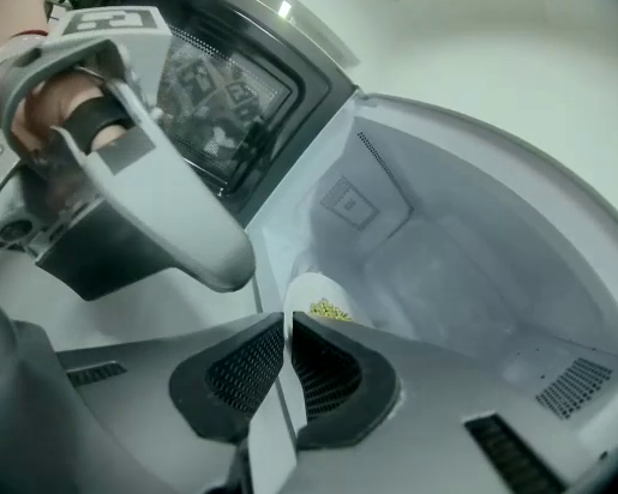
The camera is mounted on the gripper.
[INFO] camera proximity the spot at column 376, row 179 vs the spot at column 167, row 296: The spot at column 167, row 296.
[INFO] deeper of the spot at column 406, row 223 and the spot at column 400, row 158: The spot at column 406, row 223.
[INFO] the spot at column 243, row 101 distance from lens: 5.7 in.
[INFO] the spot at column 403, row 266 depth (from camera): 13.7 in.
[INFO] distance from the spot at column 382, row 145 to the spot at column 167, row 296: 10.4 in.
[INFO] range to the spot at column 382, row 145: 7.0 in.
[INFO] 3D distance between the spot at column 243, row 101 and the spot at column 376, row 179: 8.1 in.
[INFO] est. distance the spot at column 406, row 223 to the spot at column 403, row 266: 3.4 in.
